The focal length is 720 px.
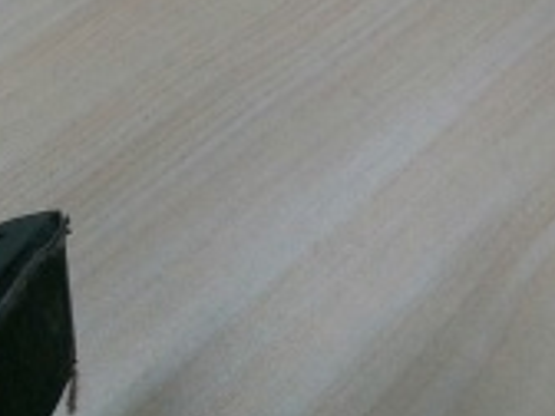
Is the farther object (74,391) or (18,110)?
(18,110)

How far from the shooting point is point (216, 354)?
4.93 inches

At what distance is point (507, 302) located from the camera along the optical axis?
131 mm

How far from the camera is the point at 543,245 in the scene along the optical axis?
0.450 feet

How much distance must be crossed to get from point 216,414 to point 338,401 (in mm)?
21

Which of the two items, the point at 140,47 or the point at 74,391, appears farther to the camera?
the point at 140,47

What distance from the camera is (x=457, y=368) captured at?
0.409 feet

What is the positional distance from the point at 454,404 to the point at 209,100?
78 millimetres

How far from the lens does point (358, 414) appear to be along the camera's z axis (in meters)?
0.121

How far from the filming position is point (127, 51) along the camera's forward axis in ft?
0.525

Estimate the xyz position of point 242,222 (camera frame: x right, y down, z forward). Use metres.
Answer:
(-0.007, 0.003, 0.139)

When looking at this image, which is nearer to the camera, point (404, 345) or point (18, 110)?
point (404, 345)

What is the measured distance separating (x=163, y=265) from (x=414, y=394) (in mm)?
51

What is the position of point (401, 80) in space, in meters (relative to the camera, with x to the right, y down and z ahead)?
(0.027, -0.028, 0.157)

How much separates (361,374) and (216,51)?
79mm

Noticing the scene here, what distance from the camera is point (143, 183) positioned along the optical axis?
0.143m

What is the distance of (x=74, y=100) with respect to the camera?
15.3 centimetres

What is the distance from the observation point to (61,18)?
0.165 m

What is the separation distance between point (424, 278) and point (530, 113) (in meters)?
0.047

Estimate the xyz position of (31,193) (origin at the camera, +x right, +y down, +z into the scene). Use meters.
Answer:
(-0.048, -0.003, 0.141)

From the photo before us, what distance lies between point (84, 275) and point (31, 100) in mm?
44
